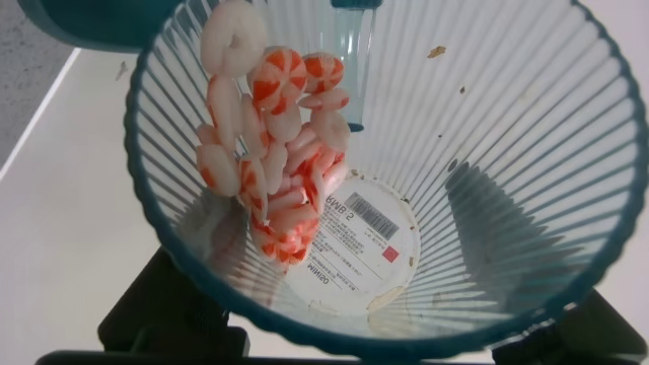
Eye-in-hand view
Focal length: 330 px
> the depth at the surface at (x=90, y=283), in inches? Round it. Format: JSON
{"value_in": 13}
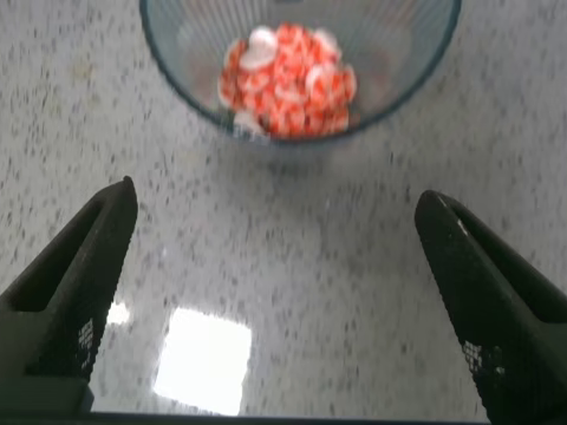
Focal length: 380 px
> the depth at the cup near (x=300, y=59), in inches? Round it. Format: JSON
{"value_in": 7}
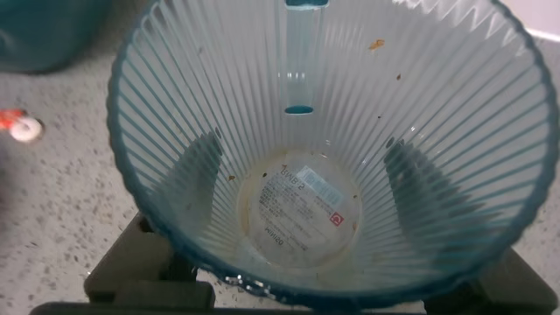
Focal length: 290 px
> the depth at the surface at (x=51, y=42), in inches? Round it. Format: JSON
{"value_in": 7}
